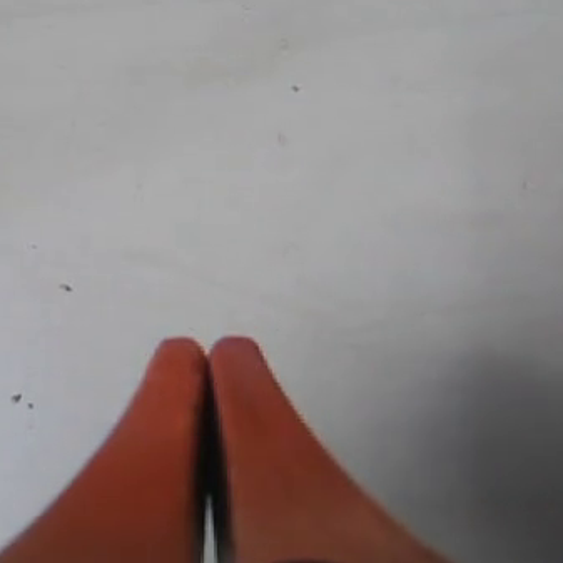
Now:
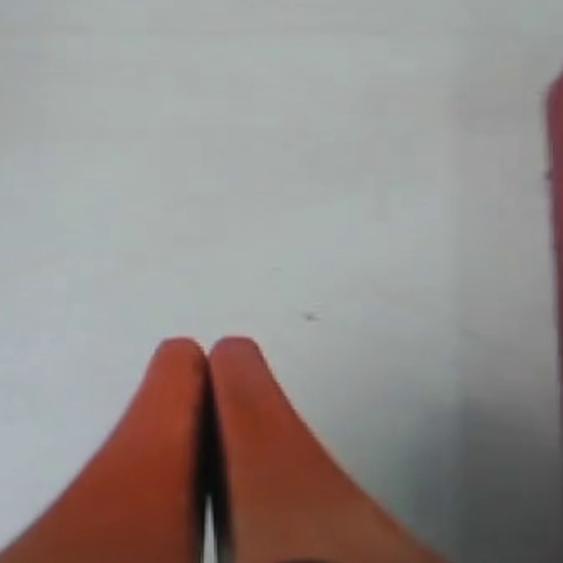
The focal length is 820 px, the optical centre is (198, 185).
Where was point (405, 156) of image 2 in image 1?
[147, 126]
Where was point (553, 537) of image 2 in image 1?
hidden
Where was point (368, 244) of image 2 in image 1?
[116, 215]
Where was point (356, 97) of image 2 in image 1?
[100, 76]
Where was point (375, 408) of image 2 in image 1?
[126, 367]
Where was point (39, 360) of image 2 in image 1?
out of view
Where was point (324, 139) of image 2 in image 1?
[71, 120]
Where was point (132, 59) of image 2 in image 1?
out of view
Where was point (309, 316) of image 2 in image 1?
[64, 290]
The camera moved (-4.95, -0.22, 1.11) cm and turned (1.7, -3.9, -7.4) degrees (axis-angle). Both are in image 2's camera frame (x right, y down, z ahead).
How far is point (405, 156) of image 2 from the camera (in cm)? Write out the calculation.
In image 1: (147, 126)
Lens distortion: small
Corrected for the turn = (147, 126) rotated by (-1.7, 3.9, 7.4) degrees = (209, 148)
Disparity in x = 209 − 405 = -196 px
Pixels from centre = 209 − 198 = 11 px
Depth = (focal length × move right − pixels from centre × move ahead) / disparity = (820 × (-4.95) − 11 × 1.11) / (-196) = (-4059 − 12.21) / (-196) = -4071.21 / (-196) = 20.8 cm
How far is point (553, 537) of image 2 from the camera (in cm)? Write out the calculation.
In image 1: hidden, so can't triangulate
Estimated depth ≈ 17.4 cm
